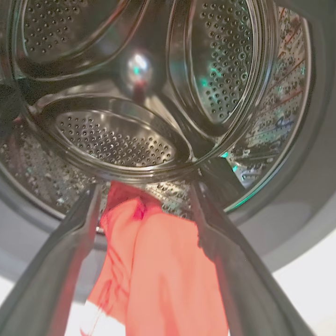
By my estimate, the steel drum at (116, 135) is 54.7 centimeters from the camera.
Ranking the spot at pixel (128, 31) and the spot at pixel (179, 136) by depth, the farther comes out as the spot at pixel (179, 136).
Looking through the camera, the spot at pixel (193, 157) is about 58.2 centimeters away.
The Euclidean distance from the steel drum at (116, 135) to the spot at pixel (179, 136) measures 15.4 centimeters.
Measured from the camera, the spot at pixel (6, 274) is 19.8 centimeters away.
